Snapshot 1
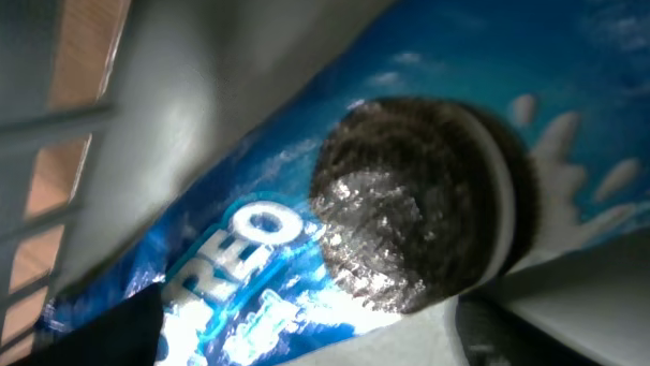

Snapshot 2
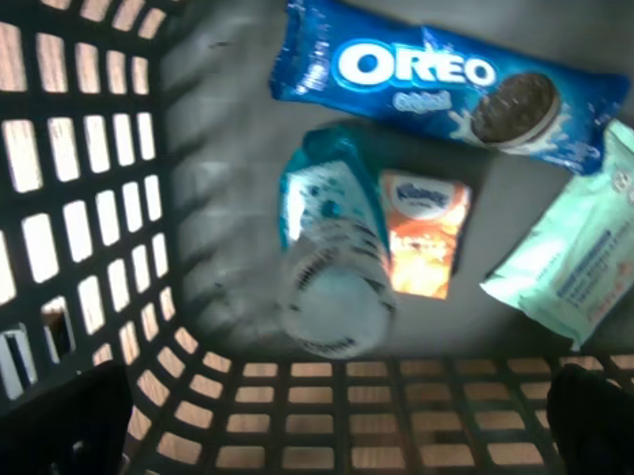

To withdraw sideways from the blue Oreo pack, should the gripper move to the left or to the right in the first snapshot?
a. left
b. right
a.
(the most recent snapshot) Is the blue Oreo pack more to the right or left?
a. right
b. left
a.
